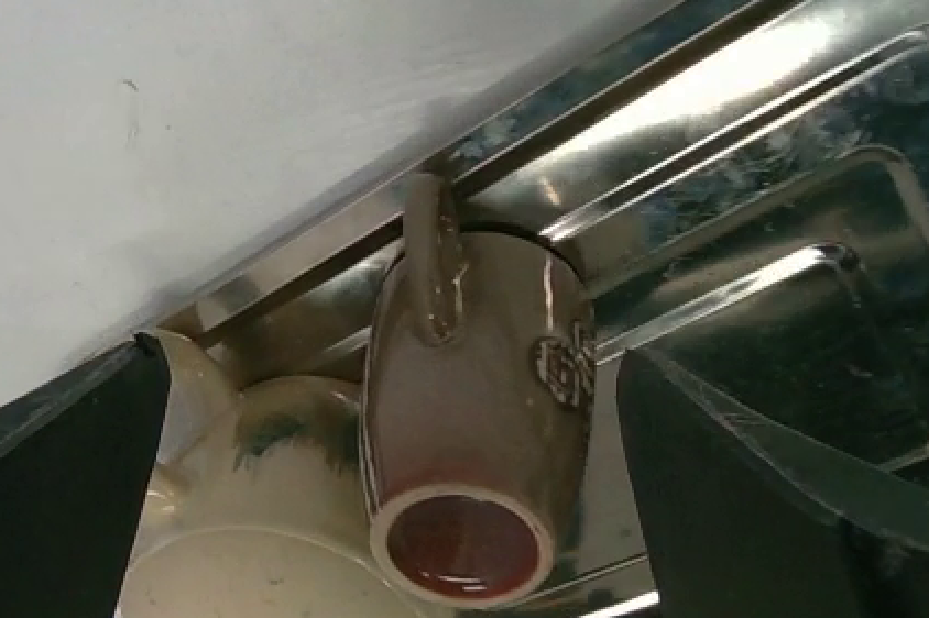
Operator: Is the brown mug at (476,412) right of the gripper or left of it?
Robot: right
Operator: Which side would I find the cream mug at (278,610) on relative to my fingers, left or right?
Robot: left
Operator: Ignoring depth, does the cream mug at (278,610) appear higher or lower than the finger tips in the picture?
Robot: lower
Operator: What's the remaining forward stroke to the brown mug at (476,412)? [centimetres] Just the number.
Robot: 1.7
